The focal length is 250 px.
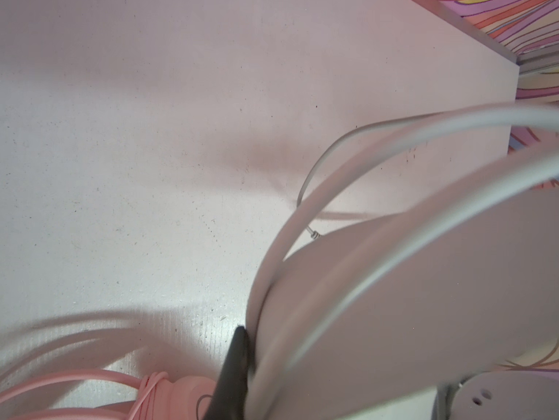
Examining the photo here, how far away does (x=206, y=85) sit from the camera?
0.21 metres

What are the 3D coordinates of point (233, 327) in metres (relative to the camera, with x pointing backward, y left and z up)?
(-0.255, 0.049, -0.114)

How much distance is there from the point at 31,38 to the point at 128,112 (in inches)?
2.70

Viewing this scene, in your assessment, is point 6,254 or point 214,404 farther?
point 6,254

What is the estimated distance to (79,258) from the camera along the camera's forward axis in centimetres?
17.3

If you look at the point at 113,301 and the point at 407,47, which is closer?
the point at 113,301

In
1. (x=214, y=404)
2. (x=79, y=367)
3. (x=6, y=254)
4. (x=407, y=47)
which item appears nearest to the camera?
(x=214, y=404)

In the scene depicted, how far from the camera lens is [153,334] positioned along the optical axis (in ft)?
0.69

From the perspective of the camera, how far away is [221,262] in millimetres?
238

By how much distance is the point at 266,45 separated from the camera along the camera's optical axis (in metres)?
0.23

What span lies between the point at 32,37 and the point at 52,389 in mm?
239

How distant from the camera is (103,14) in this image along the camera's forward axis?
6.37 inches

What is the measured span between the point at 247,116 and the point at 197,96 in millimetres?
50

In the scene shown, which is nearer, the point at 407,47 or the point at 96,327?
the point at 96,327

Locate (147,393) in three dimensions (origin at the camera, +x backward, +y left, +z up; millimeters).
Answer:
(-164, 92, -118)

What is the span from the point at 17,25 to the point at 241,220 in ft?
0.68

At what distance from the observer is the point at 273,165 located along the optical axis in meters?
0.26

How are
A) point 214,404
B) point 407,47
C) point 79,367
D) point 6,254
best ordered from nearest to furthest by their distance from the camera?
point 214,404
point 6,254
point 79,367
point 407,47

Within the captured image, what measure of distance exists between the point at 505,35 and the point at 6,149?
2.361ft

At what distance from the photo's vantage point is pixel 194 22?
0.20 metres

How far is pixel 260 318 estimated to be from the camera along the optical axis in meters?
0.09

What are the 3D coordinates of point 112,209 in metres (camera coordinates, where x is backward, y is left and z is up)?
(-0.181, 0.132, 0.001)

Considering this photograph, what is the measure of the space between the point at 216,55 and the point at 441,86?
1.158 ft
